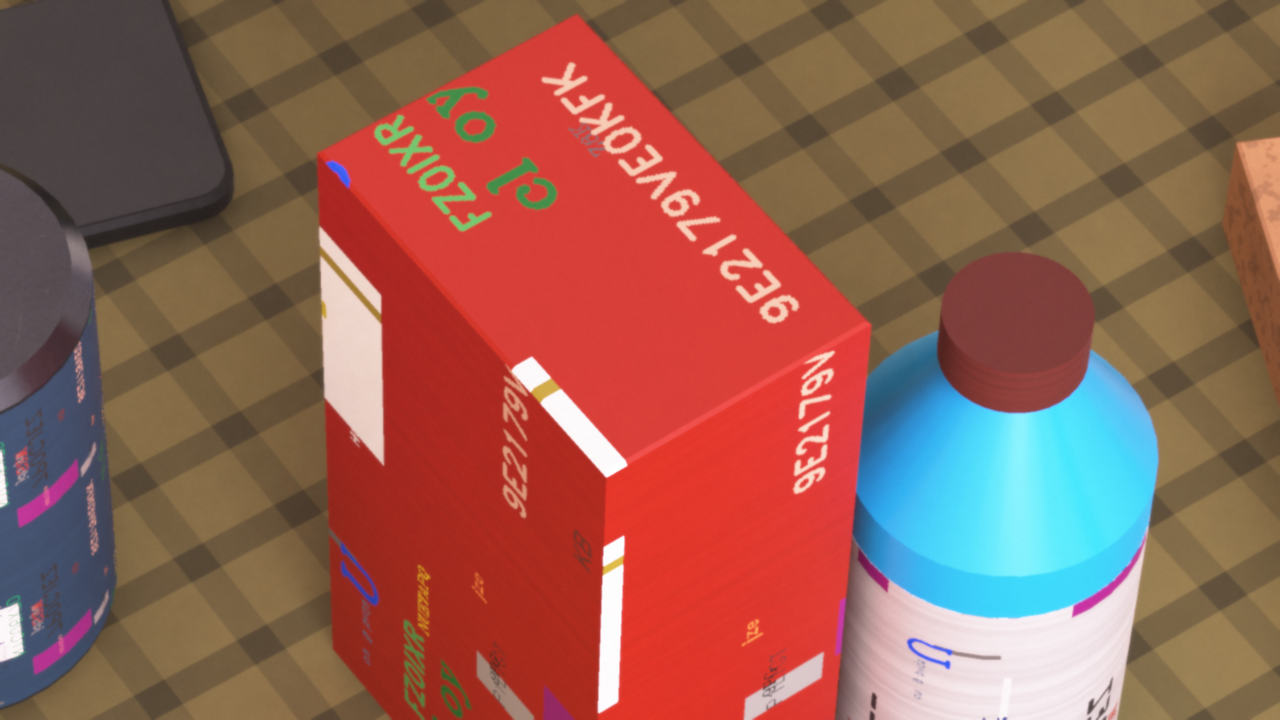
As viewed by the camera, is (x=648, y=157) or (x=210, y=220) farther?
(x=210, y=220)

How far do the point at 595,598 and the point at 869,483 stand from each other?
7.5 cm

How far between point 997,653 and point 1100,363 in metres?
0.062

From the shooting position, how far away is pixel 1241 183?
4.232 ft

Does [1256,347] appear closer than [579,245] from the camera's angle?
No

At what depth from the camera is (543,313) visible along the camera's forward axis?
3.537 feet

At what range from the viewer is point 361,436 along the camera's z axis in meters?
1.156

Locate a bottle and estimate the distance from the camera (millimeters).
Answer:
[997, 511], 1124 millimeters

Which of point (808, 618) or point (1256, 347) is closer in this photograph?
point (808, 618)

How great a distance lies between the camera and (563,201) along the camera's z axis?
43.10 inches

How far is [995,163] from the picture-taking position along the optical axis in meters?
1.324

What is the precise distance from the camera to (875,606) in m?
1.156

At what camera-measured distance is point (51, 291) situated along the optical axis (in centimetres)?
115.5

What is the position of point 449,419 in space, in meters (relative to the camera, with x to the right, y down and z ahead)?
(-0.037, 0.012, 1.110)

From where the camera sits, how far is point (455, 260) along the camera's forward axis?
3.560 ft

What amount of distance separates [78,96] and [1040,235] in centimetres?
22.4

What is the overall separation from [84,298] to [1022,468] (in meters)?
0.194

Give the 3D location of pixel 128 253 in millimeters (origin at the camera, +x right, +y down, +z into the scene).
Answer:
(-117, -24, 1301)
